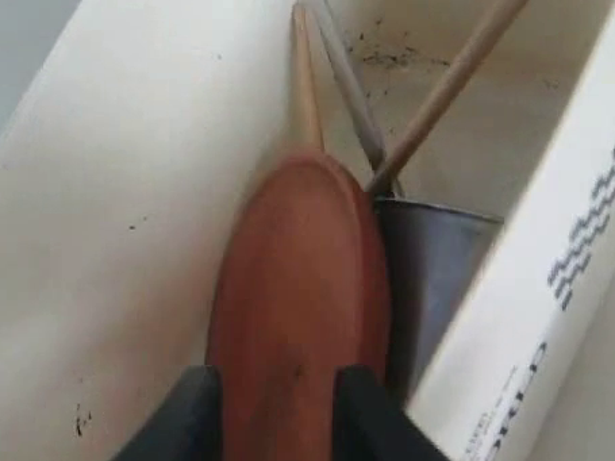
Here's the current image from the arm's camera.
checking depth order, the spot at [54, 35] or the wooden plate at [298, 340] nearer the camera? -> the wooden plate at [298, 340]
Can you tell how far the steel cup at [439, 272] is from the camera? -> 21.0 cm
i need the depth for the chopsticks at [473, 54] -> 29.0 cm
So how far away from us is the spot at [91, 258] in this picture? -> 26.5 cm
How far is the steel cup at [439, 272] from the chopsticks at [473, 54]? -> 12.3 cm
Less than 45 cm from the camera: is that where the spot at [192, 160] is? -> yes
